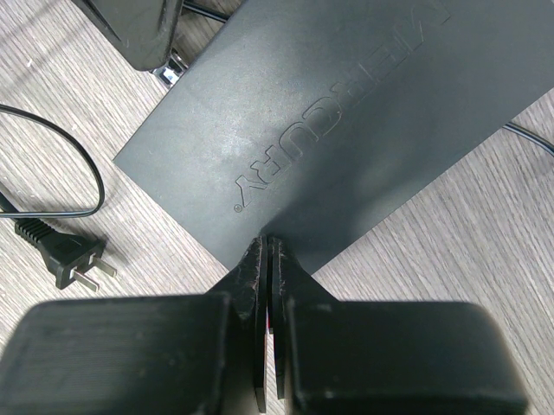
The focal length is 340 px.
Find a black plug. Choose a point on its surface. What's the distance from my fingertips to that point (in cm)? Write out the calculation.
Where the fingertips would meet: at (271, 248), depth ≈ 14.9 cm
Black plug: at (67, 254), depth ≈ 17.2 cm
Ahead = object depth − fingertip depth = 17.2 − 14.9 = 2.3 cm
Right of the fingertips ≈ -10.5 cm
Down from the fingertips ≈ 0.6 cm
Total distance = √(ahead² + right² + down²) = √(2.3² + (-10.5)² + 0.6²) = 10.8 cm
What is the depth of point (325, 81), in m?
0.128
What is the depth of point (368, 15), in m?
0.119
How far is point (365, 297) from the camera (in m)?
0.184
